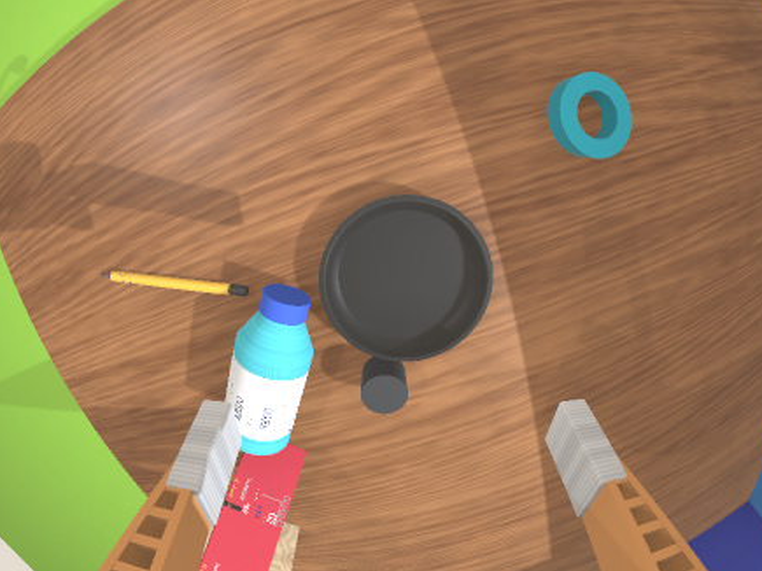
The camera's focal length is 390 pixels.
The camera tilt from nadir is 19 deg.
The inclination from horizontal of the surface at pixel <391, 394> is 0 deg.
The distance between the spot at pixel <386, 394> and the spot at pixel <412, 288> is 7 centimeters.
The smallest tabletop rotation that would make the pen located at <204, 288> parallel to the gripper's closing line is 5 deg.
